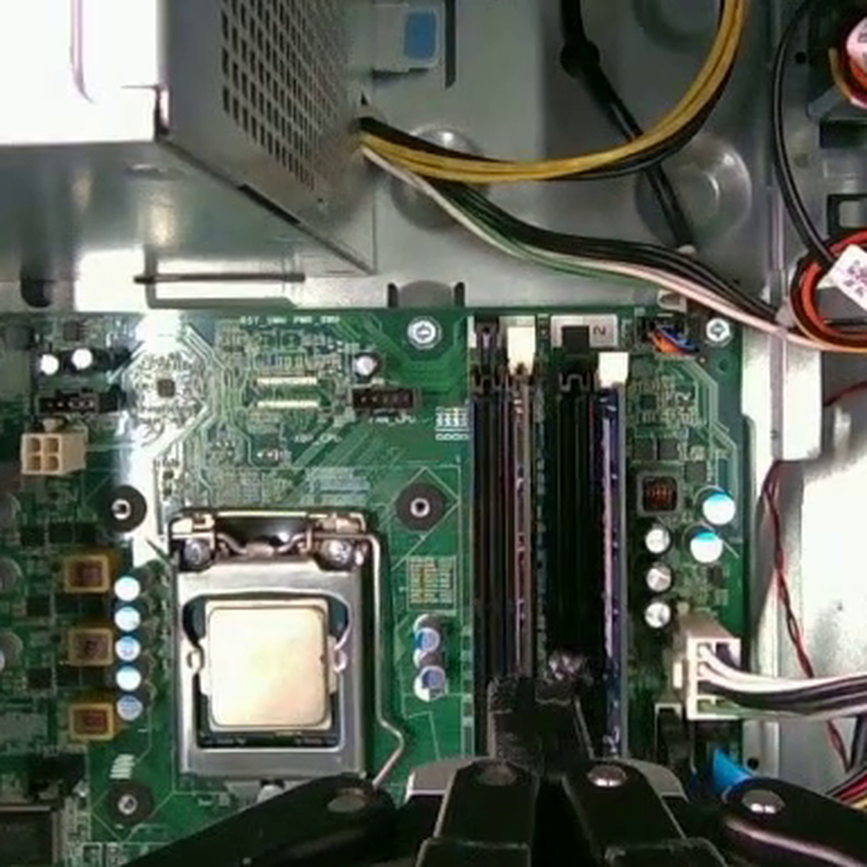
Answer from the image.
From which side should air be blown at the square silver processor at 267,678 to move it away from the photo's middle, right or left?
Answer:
right
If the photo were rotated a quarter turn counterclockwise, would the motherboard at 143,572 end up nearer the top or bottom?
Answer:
bottom
